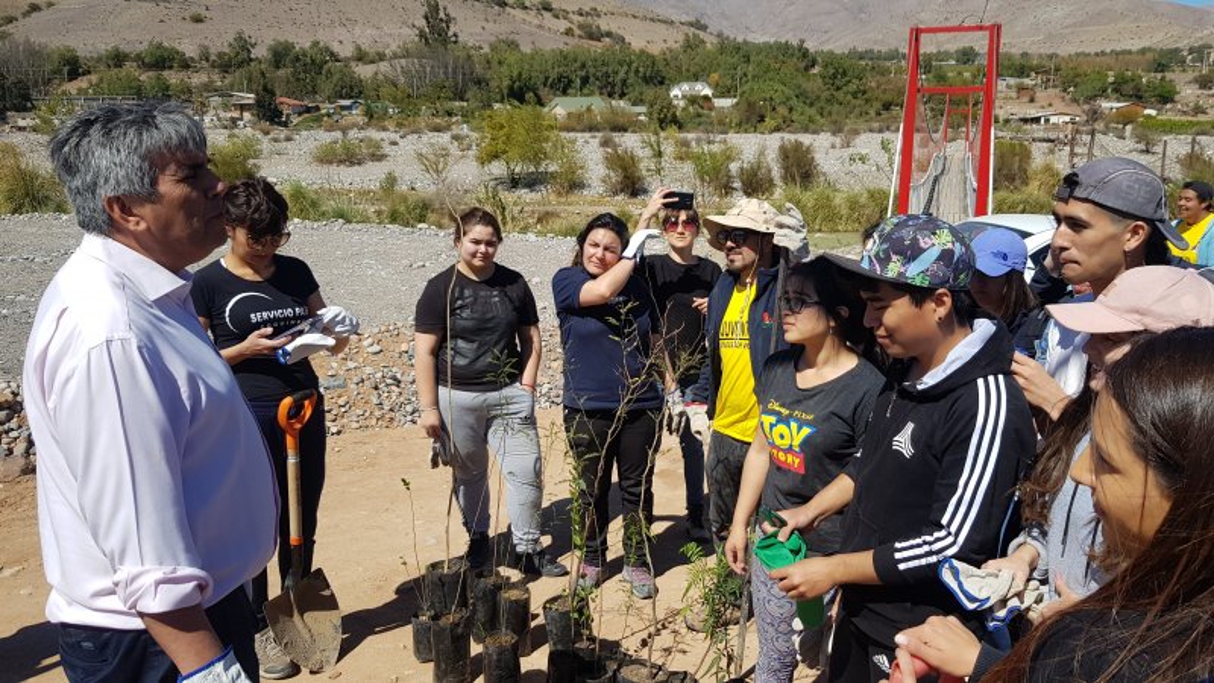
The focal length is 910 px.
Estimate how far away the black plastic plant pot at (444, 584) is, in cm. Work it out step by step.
Opposite edges: (443, 560), (443, 615)
Actual size ≈ 23.6 cm
Apparent size = 615 - 560 = 55 px
Distance = focal length * actual size / apparent size = 910 * 23.6 / 55 = 390.5 cm
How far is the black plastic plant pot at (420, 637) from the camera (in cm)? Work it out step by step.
Opposite edges: (421, 612), (422, 663)
Actual size ≈ 20.6 cm
Apparent size = sqrt((422 - 421)^2 + (663 - 612)^2) = 51 px
Distance = focal length * actual size / apparent size = 910 * 20.6 / 51 = 367.6 cm
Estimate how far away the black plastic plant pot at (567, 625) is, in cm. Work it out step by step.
Opposite edges: (564, 593), (564, 650)
Actual size ≈ 21.7 cm
Apparent size = 650 - 593 = 57 px
Distance = focal length * actual size / apparent size = 910 * 21.7 / 57 = 346.4 cm
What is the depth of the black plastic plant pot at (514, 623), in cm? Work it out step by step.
Opposite edges: (521, 583), (520, 654)
Actual size ≈ 28.7 cm
Apparent size = sqrt((521 - 520)^2 + (654 - 583)^2) = 71 px
Distance = focal length * actual size / apparent size = 910 * 28.7 / 71 = 367.8 cm
